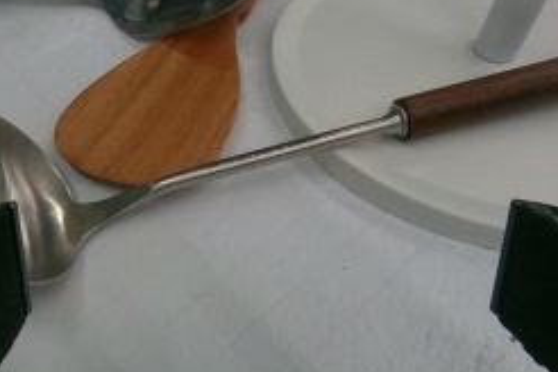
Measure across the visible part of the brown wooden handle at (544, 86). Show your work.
Physical span ~ 1.4 cm
Opposite edges: (539, 64), (548, 99)
Span in the image = sqrt((548 - 539)**2 + (99 - 64)**2) = 36 px
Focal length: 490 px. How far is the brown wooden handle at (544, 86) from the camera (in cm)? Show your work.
Depth = focal length * physical span / span in the image = 490 * 1.4 / 36 = 19.1 cm
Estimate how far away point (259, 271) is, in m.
0.176
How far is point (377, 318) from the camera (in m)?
0.163
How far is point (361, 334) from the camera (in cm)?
16.0
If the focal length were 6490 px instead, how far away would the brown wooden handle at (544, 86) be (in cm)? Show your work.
Depth = focal length * physical span / span in the image = 6490 * 1.4 / 36 = 252.4 cm
